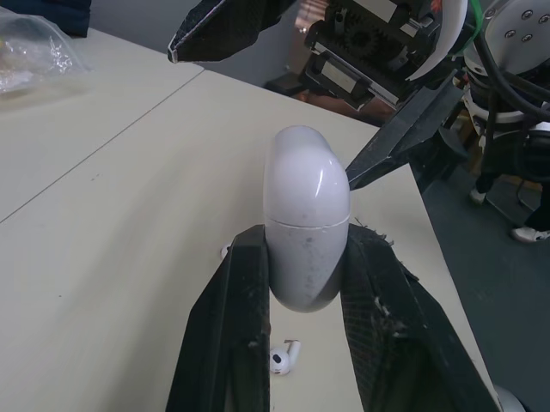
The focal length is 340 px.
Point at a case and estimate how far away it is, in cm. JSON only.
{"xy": [306, 219], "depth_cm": 7.3}
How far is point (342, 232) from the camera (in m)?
0.08
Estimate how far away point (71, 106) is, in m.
0.40
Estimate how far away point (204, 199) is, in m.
0.33
